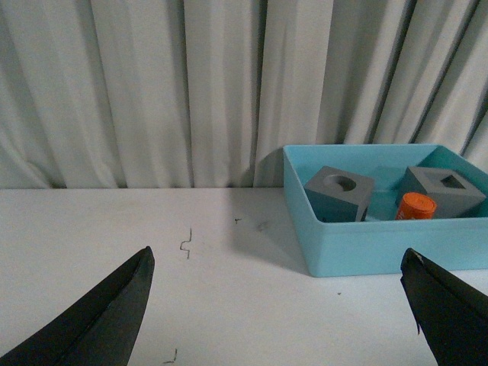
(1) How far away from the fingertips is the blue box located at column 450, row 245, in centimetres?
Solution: 40.8 cm
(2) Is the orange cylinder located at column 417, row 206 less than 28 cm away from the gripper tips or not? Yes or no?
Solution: no
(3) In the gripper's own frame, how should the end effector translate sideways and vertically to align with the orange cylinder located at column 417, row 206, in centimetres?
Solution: right by 24.4 cm, then down by 17.4 cm
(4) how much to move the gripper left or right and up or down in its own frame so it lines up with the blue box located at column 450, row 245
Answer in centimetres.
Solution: right by 26.8 cm, then down by 20.0 cm
